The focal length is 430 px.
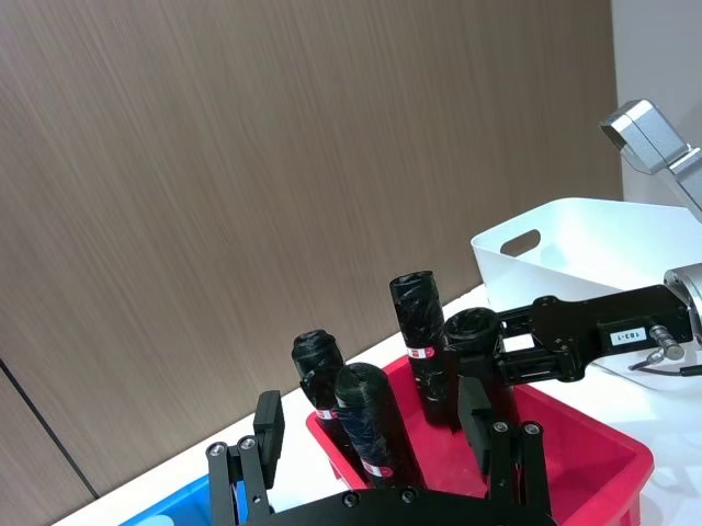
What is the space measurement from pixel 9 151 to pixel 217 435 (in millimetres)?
400

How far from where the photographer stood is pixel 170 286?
0.509 meters

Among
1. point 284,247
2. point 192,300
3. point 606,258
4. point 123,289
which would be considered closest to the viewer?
point 123,289

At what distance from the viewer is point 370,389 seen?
0.296m

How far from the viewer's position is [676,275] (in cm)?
29.0

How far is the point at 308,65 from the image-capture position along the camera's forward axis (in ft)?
1.751

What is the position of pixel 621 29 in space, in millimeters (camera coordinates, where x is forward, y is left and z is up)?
(744, -466, 397)

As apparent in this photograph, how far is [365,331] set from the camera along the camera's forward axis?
645 millimetres

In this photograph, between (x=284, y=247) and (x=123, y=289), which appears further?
(x=284, y=247)

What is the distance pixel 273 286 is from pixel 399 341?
21.0 centimetres

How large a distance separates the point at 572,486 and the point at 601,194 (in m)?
0.642

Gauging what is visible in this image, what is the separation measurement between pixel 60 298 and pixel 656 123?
0.551 meters

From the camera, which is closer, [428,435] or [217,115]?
[428,435]

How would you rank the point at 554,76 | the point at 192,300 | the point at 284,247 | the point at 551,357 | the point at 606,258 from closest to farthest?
the point at 551,357 < the point at 192,300 < the point at 284,247 < the point at 606,258 < the point at 554,76

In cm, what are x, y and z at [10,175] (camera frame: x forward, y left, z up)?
(42.3, 33.9, 8.0)

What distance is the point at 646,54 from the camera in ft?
2.377

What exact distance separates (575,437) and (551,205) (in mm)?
405

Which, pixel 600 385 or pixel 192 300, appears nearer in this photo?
pixel 600 385

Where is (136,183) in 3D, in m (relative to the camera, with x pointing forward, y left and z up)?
(0.474, 0.239, 0.081)

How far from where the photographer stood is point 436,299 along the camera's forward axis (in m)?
0.432

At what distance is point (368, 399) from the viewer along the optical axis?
0.963 ft

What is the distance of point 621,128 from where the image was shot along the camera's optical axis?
26.4 cm

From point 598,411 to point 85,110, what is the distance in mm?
599
